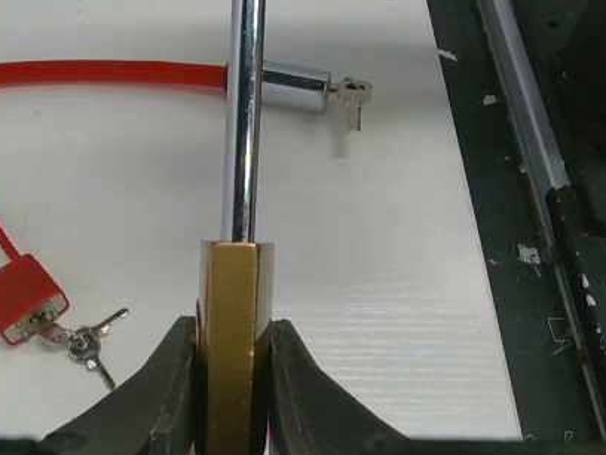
The distance from the camera to the spot at pixel (86, 235) is 29.3 centimeters.
The direct distance between the spot at pixel (106, 156) and the spot at pixel (158, 66) works out to 6.6 centimeters.
The distance separating the spot at pixel (443, 103) and the spot at pixel (346, 144) is roughly 6.7 centimeters.
Looking through the camera, the spot at pixel (146, 385) is about 9.3 centimeters away.
The photo places the spot at pixel (443, 103) at a depth of 35.4 centimeters.
